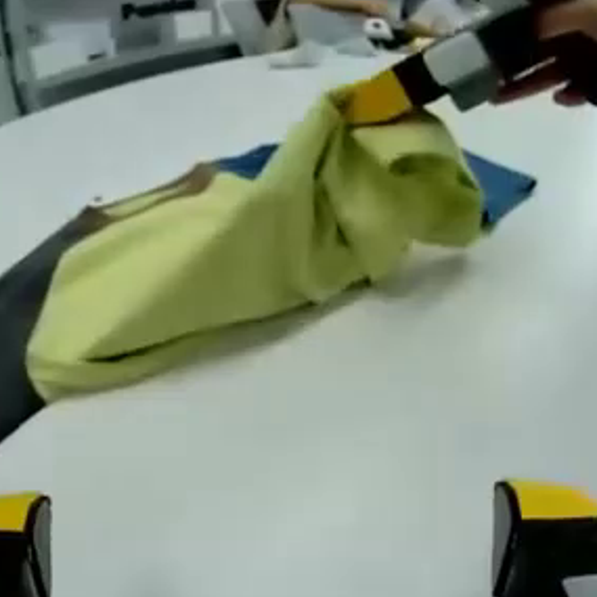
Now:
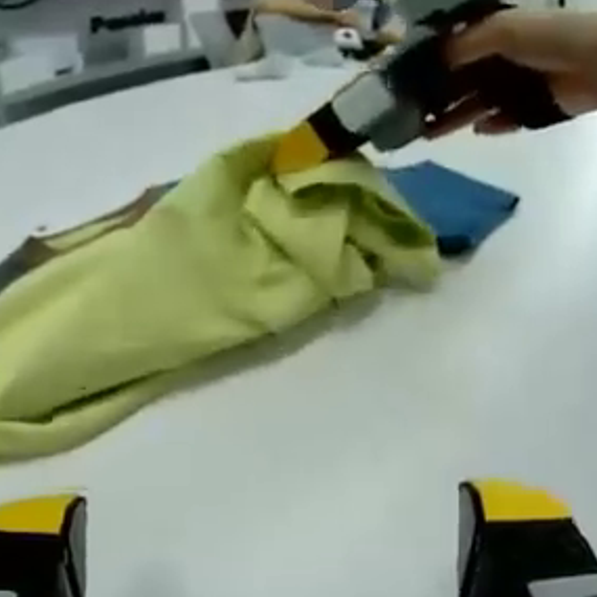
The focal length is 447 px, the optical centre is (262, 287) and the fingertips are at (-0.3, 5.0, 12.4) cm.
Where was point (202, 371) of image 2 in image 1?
[255, 328]
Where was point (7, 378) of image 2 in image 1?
[74, 324]
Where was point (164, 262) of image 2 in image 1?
[225, 224]
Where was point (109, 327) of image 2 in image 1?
[173, 282]
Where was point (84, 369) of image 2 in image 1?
[147, 320]
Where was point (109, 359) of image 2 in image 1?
[172, 311]
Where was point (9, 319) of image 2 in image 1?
[74, 275]
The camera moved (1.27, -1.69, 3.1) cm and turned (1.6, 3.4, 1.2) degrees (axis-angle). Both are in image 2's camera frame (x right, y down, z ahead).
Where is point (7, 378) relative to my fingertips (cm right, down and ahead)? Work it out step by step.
Same point in image 1: (74, 324)
Lens distortion: too large to triangulate
Estimated depth ≈ 19.5 cm
Right of the camera ≈ -12.8 cm
Down from the camera ≈ 4.6 cm
Offset = (right, down, depth) - fingertips = (-12.8, 4.6, 19.5) - (-0.3, 5.0, 12.4) = (-12.5, -0.4, 7.1) cm
Between the fingers? no
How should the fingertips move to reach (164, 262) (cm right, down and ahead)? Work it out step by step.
Same point in image 1: (225, 224)
Lens distortion: small
Corrected for the turn = (225, 224) rotated by (-1.6, -3.4, -1.2) degrees = (197, 237)
Parallax in x = 197 - 164 = 33 px
Pixels from centre = 197 - 262 = -65 px
Depth = (focal length * move right - pixels from centre * move ahead) / parallax = (447 * 1.27 - (-65) * 3.1) / 33 = (567.69 - (-201.5)) / 33 = 769.19 / 33 = 23.3 cm
Right of the camera = (x - centre x) * depth / focal length = (164 - 262) * 23.3 / 447 = -5.1 cm
Down from the camera = (y - centre y) * depth / focal length = (262 - 287) * 23.3 / 447 = -1.3 cm
Offset = (right, down, depth) - fingertips = (-5.1, -1.3, 23.3) - (-0.3, 5.0, 12.4) = (-4.8, -6.3, 10.9) cm
Between the fingers? no
